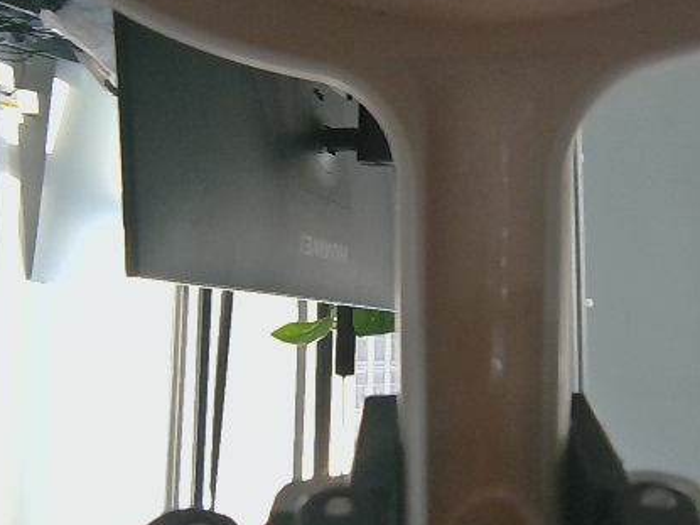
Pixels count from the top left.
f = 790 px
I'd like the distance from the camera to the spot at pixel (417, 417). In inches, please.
5.4

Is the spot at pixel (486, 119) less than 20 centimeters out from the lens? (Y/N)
Y

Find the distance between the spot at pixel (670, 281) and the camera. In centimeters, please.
189.1

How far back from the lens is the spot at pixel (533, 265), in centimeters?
13.6

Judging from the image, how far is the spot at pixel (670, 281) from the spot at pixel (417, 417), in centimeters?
192.0

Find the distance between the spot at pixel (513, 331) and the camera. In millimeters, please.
135

